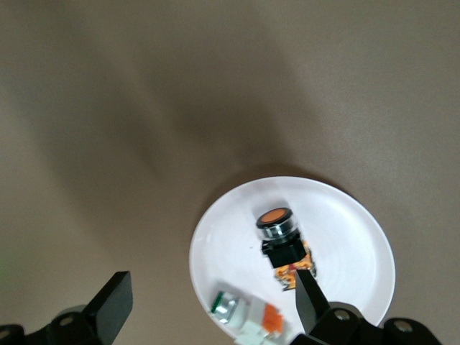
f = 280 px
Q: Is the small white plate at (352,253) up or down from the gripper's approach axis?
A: down
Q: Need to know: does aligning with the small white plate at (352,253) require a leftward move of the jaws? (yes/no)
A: no
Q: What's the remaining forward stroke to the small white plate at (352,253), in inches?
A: 3.2 in
